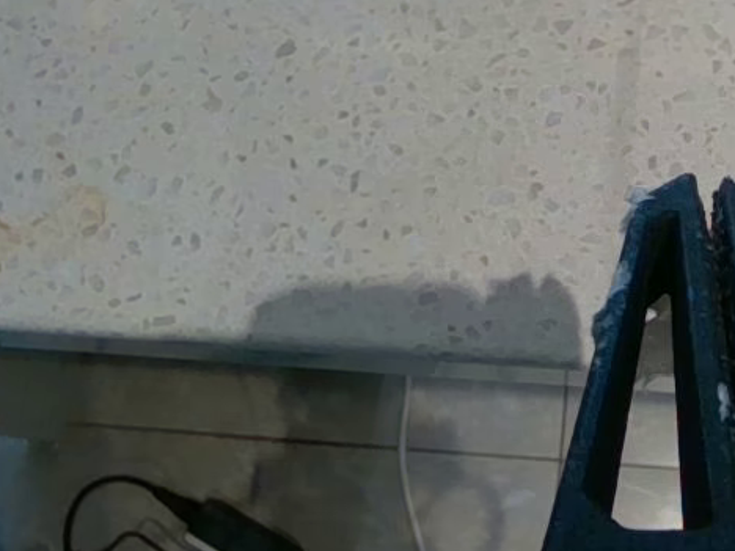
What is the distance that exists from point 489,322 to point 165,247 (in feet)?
0.271

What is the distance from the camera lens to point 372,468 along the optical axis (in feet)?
3.813

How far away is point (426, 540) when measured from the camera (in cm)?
113.1

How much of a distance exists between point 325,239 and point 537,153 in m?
0.056

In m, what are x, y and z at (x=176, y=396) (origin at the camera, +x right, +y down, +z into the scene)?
(-0.207, 0.137, 1.236)

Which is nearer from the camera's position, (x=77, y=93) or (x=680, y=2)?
(x=680, y=2)

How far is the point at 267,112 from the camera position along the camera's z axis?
0.881 ft

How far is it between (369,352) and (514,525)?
91.5 centimetres

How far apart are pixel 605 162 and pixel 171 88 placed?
0.113 m

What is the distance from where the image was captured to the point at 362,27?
0.877ft

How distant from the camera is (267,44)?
273 millimetres

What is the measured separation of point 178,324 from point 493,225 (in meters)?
0.080

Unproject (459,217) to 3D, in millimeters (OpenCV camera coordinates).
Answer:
(23, -14, 251)

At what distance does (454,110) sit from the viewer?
10.10 inches

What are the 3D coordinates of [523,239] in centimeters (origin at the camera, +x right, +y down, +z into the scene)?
(3.8, -0.9, 24.6)

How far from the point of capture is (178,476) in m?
1.215

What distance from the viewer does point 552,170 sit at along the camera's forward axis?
0.247 m

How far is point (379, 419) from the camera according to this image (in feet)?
3.842

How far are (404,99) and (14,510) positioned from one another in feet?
3.660
